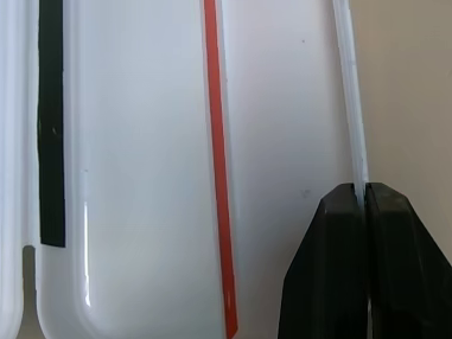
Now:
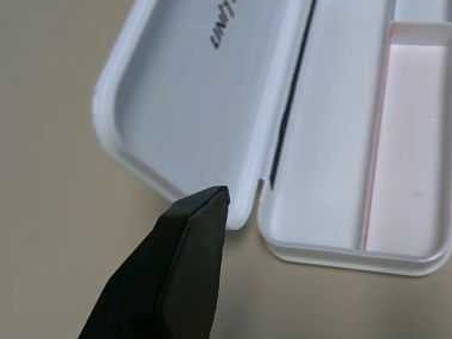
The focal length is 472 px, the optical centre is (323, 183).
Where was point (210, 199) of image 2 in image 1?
on the gripper
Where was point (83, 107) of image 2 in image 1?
out of view
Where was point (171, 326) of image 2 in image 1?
on the gripper
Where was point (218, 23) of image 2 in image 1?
out of view
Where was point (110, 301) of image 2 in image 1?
on the gripper
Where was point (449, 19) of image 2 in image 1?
out of view
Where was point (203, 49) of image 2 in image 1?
out of view
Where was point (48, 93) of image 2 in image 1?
out of view
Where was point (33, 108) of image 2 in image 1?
out of view
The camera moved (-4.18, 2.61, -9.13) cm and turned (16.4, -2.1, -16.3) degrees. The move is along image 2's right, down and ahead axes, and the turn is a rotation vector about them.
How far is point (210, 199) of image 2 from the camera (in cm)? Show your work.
In image 1: it moves with the camera, so can't triangulate
Depth by eye: about 11.1 cm
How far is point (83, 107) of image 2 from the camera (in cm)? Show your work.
In image 1: out of view, so can't triangulate
Depth by eye: about 25.6 cm
